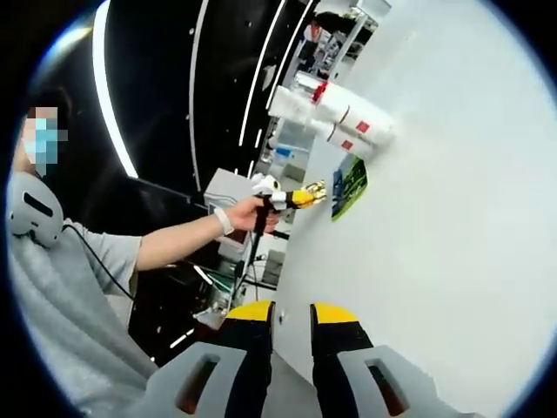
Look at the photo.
Say which is more distant from the camera: the gold sachet seen at [317, 188] or point [416, 193]. gold sachet seen at [317, 188]
Any idea how far point [416, 193] is from the gold sachet seen at [317, 188] (centimeters)? Just the number. 27.2
What depth would a depth sensor at the camera report for the green packet seen at [349, 178] (centimeters)? Just the number. 32.0
Estimate the camera's range to point [238, 84]. (Unit: centimeters) Just the number. 337.4
Which has the larger distance to the camera, point [165, 209] or point [385, 341]? point [165, 209]
